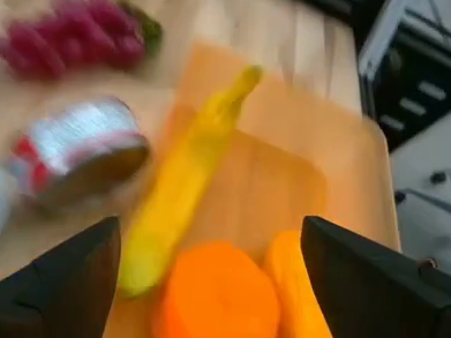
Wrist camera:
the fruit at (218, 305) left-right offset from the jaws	right: 1.1 cm
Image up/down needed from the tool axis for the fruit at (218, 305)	down
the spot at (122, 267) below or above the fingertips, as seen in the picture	below
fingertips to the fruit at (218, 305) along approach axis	7.0 cm
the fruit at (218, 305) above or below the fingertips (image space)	below
